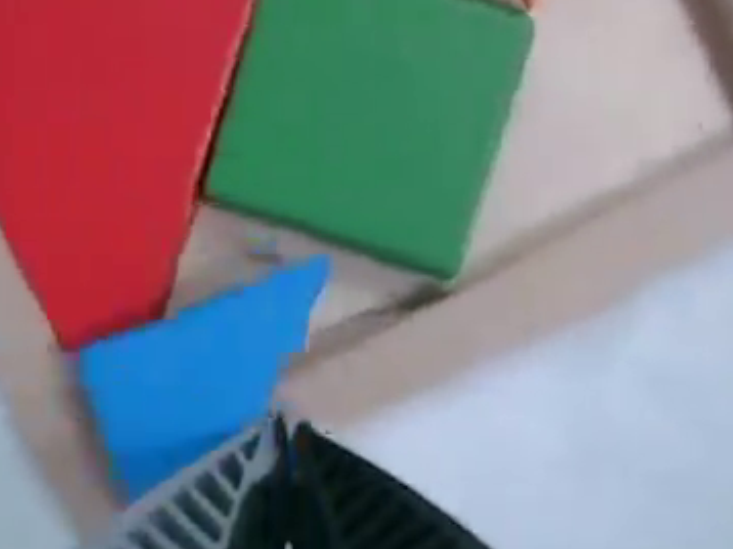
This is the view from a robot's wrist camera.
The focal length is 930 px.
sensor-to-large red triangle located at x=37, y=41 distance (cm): 11
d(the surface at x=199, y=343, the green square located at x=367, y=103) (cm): 4
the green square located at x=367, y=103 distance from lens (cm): 12
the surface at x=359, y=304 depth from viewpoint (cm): 13
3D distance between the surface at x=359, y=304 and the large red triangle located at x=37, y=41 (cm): 5
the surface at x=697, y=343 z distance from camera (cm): 13
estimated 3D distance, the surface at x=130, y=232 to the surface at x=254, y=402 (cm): 3
